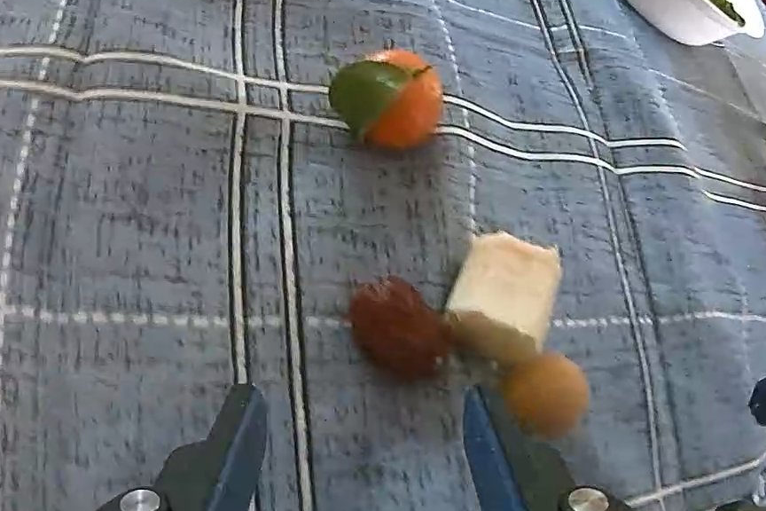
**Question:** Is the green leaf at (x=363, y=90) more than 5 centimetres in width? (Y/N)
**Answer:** N.

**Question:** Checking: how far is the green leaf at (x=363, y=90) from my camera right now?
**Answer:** Roughly 6.4 inches from the viewpoint.

